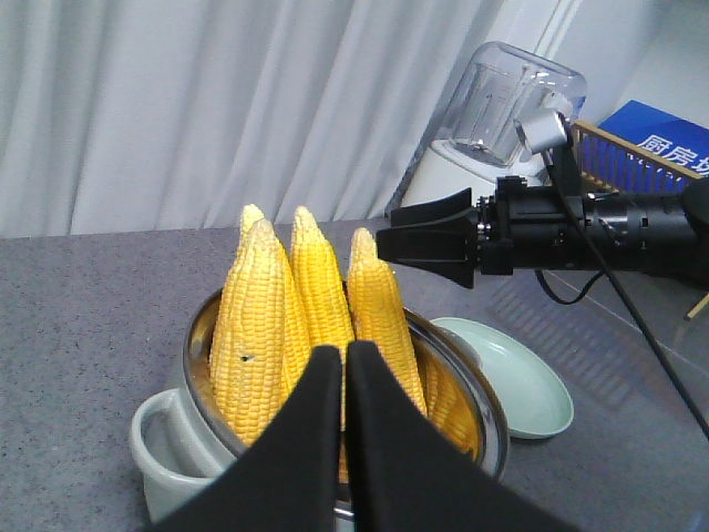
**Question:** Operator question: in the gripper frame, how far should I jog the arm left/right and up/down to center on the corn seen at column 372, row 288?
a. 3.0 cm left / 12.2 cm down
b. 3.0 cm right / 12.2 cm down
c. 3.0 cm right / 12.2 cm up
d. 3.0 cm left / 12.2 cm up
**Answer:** b

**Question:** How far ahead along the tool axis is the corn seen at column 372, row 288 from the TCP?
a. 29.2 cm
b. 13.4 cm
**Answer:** a

